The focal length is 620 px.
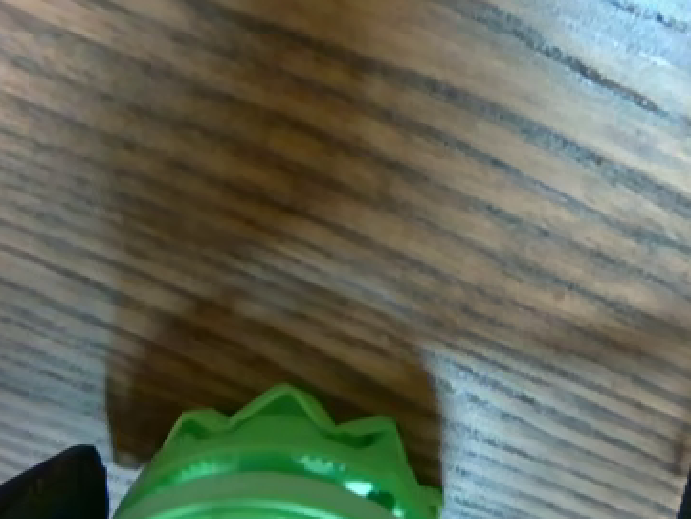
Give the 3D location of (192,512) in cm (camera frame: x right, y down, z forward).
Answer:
(-1.9, 3.1, 7.8)

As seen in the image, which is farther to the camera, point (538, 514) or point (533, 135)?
point (538, 514)

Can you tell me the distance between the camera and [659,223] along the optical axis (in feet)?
0.27

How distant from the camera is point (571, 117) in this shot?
0.257 ft

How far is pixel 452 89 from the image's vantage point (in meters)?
0.08

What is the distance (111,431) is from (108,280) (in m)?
0.03

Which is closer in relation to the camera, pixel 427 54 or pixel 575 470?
pixel 427 54

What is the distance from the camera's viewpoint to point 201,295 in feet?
0.30

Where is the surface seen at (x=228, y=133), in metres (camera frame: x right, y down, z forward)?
(-0.015, -0.017, 0.084)

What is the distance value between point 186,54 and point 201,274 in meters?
0.03

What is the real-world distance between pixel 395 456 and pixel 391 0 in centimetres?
6.3

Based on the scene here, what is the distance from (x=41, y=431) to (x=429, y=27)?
0.284ft

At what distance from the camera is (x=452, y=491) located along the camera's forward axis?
10.1cm

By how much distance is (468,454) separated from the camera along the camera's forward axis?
0.323 ft

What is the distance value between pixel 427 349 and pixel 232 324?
0.03 meters

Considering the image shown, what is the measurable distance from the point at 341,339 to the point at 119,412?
0.04 metres

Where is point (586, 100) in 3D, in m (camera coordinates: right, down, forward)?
(0.031, -0.020, 0.077)

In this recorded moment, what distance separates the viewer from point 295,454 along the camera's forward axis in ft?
0.27

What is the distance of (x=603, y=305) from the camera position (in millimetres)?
87

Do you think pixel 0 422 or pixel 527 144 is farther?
pixel 0 422

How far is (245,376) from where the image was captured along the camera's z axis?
97 mm
